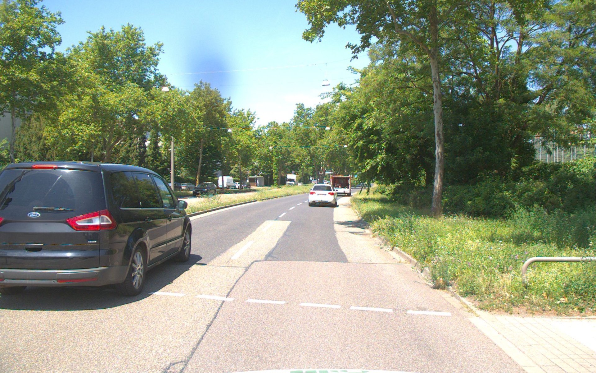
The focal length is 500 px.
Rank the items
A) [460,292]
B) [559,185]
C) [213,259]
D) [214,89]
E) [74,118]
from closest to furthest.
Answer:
[460,292]
[213,259]
[559,185]
[74,118]
[214,89]

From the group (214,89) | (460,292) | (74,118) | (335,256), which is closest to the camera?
(460,292)

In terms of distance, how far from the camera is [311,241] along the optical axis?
12.5m

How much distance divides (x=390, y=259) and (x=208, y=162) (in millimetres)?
62350

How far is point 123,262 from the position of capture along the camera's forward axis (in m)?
6.08

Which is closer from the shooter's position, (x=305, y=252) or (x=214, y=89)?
(x=305, y=252)

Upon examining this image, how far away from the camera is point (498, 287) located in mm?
6255

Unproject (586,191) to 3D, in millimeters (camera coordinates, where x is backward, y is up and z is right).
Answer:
(-15700, -229, 8876)

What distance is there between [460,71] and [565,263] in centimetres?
2017

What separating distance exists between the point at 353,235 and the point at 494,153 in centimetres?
963

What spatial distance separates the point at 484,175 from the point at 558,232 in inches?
530

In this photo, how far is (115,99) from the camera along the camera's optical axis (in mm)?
40167

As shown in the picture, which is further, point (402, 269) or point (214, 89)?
point (214, 89)

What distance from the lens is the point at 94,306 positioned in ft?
18.1

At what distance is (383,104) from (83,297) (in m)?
23.1

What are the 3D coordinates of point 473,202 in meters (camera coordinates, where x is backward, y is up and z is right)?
(-19.77, -0.71, 6.74)

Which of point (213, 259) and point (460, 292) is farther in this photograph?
point (213, 259)

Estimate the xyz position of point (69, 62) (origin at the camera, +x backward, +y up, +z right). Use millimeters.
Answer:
(-31422, 7235, -14608)

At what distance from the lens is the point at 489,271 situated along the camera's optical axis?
7.06 m

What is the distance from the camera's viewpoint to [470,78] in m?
25.1

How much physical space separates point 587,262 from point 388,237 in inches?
224

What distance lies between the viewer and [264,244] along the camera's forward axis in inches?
467

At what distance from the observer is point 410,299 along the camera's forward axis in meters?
6.39
